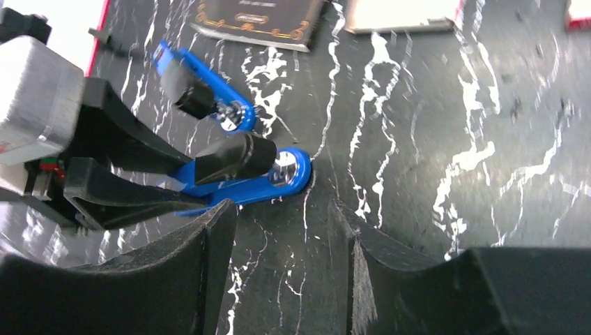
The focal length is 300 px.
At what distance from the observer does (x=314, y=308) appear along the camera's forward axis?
0.696 ft

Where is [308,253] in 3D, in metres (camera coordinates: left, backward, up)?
(-0.009, -0.222, -0.061)

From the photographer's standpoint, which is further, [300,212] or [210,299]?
[300,212]

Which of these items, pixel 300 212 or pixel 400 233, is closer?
pixel 400 233

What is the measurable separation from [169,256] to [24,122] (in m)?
0.091

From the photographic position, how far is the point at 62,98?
0.414ft

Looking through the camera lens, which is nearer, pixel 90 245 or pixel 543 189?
pixel 543 189

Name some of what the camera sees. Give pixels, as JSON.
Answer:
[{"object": "stapler", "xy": [275, 176]}]

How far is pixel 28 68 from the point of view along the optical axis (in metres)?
0.115

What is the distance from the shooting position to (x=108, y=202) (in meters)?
0.175

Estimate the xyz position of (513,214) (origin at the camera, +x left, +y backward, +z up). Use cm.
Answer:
(-11.4, -15.7, -2.3)

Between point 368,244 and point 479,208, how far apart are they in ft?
0.371

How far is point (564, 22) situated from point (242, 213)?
0.243 m

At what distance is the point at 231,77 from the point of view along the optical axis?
0.297 metres

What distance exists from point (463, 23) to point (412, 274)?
0.642 feet

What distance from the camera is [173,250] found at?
0.083 m

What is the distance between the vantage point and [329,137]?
225 mm

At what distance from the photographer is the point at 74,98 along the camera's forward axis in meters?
0.132
